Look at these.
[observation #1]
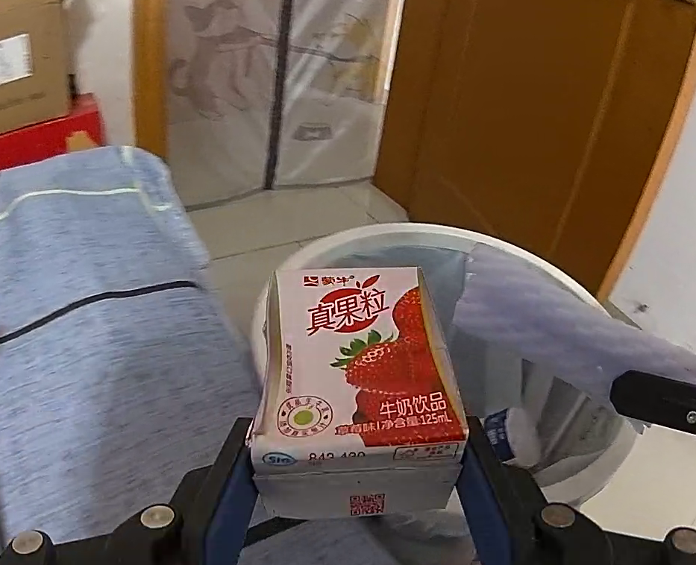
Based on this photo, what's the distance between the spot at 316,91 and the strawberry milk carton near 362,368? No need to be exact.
Approximately 1397 mm.
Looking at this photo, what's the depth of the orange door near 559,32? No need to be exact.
Approximately 720 mm.
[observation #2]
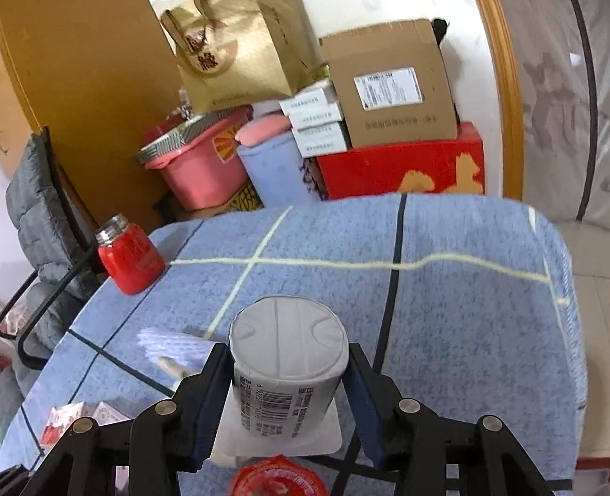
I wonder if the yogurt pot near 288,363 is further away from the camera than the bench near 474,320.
No.
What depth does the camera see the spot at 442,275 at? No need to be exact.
Approximately 217 mm.
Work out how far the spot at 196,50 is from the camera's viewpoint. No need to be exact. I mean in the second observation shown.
Approximately 502 mm.
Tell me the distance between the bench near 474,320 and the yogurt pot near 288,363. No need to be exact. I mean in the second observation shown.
Approximately 150 mm.
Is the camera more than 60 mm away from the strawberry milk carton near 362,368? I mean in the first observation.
Yes.
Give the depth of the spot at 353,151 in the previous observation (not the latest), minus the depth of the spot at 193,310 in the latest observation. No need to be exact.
1285 mm.
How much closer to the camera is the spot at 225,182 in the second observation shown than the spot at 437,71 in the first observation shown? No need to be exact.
422 mm.
